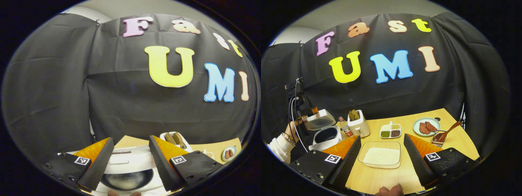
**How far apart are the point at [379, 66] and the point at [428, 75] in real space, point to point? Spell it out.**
four hundred sixty millimetres

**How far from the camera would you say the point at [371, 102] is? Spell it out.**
eight hundred five millimetres

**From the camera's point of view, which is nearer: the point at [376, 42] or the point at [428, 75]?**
the point at [376, 42]

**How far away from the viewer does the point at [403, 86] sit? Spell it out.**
seven hundred eighty-seven millimetres

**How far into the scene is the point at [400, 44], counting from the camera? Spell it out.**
six hundred fifty-seven millimetres

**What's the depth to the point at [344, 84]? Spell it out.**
seven hundred fifteen millimetres

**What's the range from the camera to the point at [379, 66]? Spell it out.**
seven hundred ten millimetres

